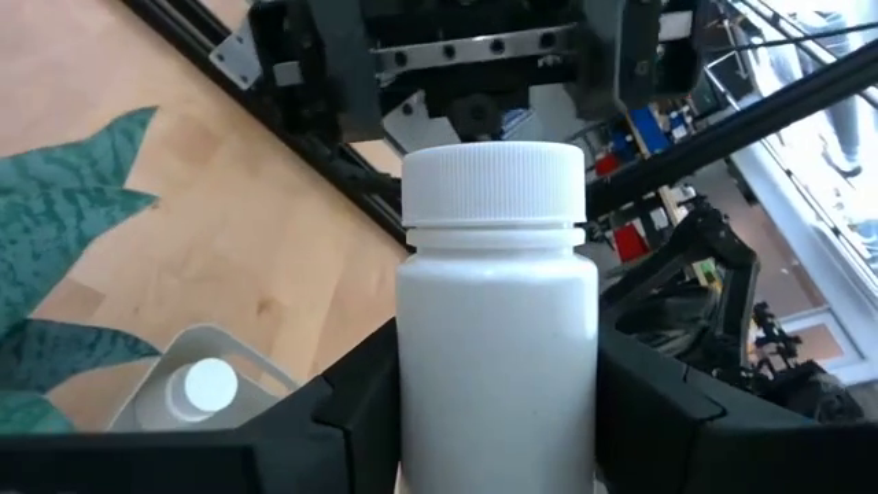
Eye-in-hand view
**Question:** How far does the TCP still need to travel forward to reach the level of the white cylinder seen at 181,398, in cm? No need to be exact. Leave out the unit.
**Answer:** 14

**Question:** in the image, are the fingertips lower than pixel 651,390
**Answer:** no

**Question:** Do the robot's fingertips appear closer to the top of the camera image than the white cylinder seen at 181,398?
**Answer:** yes

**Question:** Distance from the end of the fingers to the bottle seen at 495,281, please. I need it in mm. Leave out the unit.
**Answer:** 37

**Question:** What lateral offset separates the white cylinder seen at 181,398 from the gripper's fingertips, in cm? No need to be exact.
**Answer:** 18 left

